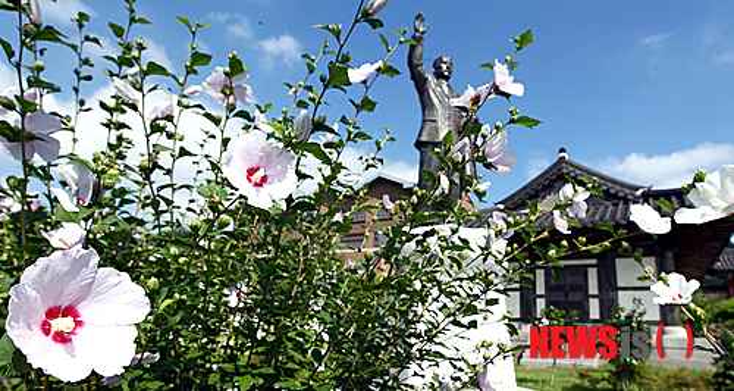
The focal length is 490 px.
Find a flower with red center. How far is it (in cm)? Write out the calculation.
Position in the image: (75, 316)
Edge pixels: (11, 299), (137, 332)
Size in pixels = √((137 - 11)² + (332 - 299)²) = 130 px
Physical size ≈ 9.5 cm
Depth = focal length · physical size / size in pixels = 490 · 9.5 / 130 = 35.8 cm
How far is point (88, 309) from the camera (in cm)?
36.0
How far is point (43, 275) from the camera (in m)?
0.344
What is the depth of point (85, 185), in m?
0.419
